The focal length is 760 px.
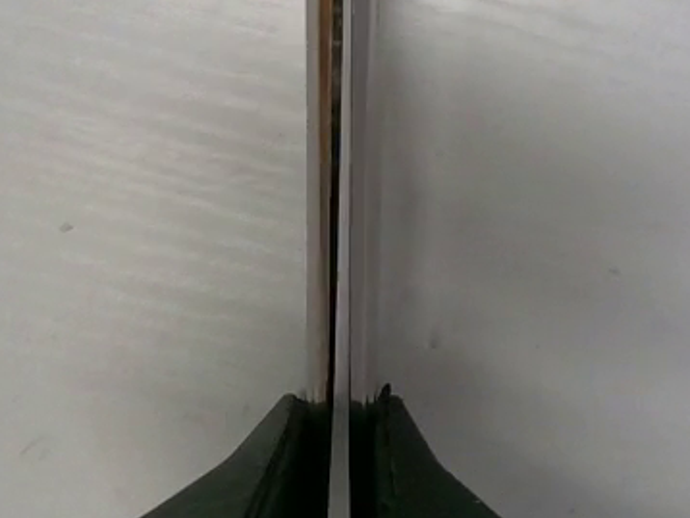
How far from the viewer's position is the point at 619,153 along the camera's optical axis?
0.135 m

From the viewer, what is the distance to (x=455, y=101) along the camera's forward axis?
135 millimetres

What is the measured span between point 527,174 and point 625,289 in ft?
0.095

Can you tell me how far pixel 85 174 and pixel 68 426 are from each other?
0.053 metres

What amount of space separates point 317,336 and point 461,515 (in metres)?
0.066

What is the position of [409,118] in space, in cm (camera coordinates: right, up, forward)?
(1.2, 2.5, 13.6)

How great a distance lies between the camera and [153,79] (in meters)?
0.138

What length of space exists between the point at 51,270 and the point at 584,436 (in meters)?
0.110

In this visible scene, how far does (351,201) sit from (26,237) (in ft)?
0.206

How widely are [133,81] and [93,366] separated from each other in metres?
0.056

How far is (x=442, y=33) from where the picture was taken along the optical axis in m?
0.133

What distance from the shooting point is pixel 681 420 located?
5.73 inches

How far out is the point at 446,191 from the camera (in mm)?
139

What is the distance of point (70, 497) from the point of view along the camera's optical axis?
0.528ft

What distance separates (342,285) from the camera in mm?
143

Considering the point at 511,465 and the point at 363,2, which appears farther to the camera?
the point at 511,465

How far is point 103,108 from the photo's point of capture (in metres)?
0.140

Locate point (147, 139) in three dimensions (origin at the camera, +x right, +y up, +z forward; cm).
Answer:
(-3.6, 2.1, 14.1)

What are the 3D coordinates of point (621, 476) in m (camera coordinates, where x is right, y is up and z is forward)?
(0.057, -0.045, 0.149)
